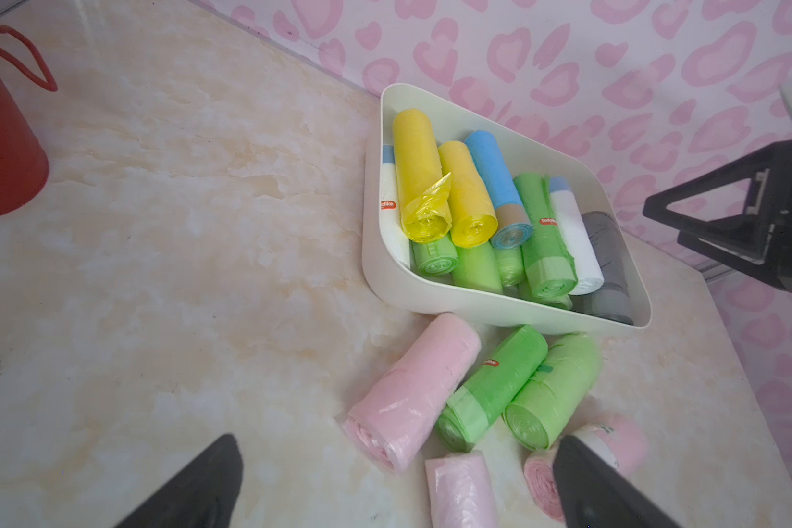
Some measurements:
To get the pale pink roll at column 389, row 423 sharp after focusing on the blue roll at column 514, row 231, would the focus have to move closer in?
yes
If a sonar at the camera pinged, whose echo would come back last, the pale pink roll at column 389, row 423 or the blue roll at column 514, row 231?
the blue roll
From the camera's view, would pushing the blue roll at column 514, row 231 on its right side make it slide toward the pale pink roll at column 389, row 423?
yes
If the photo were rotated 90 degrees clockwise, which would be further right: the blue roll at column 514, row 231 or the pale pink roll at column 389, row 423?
the blue roll
